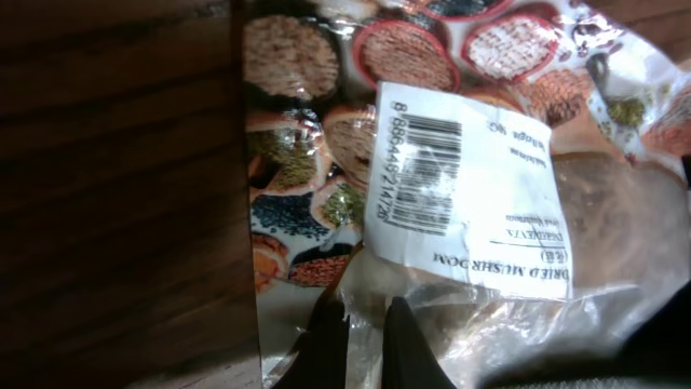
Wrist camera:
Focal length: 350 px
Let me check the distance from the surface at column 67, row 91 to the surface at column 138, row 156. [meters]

About 0.014 m.

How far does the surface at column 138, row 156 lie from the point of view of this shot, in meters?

About 0.063 m.

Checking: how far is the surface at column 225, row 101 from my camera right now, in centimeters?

About 6.7 cm.

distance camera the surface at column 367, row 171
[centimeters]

About 8.8 cm.

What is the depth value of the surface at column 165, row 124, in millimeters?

About 63 mm.

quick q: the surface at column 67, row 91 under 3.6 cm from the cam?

No.

